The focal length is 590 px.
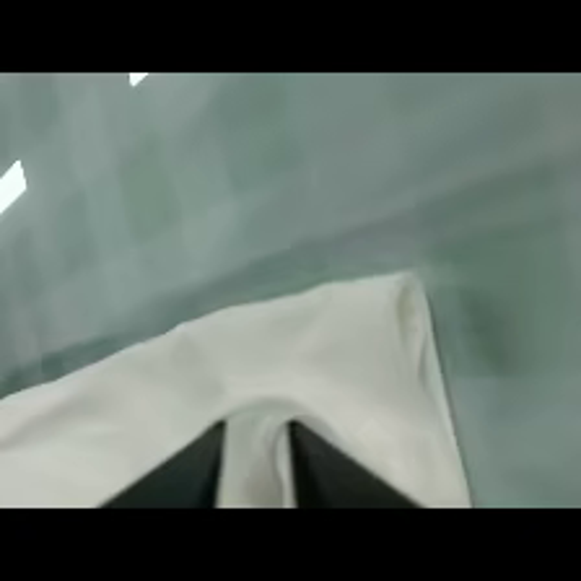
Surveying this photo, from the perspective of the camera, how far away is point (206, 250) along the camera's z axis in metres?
0.25

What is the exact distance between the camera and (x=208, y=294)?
260 mm

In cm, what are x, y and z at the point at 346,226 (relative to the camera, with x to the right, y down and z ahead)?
(3.1, -3.2, 19.7)

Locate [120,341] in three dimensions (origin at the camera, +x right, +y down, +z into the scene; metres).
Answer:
(-0.072, 0.010, 0.326)

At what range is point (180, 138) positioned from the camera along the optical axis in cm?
24.9

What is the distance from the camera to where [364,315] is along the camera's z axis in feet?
0.63

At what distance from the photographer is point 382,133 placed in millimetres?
179

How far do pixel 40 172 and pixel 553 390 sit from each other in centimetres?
29.7

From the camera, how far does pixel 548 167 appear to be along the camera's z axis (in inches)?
5.82

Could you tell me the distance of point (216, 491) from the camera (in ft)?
0.56

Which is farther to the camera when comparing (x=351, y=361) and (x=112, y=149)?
(x=112, y=149)

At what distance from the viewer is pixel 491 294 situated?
166mm

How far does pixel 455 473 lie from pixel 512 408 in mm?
28

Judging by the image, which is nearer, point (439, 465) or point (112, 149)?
point (439, 465)

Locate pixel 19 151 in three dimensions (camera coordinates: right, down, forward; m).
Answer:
(-0.141, -0.104, 0.360)

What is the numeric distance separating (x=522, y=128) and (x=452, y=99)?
0.83 inches

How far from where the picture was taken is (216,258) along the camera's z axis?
0.820 feet

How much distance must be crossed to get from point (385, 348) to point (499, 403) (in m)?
0.04

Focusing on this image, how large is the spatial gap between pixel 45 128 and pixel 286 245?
0.614 feet

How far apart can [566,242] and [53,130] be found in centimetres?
27.0

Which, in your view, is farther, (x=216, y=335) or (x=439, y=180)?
(x=216, y=335)
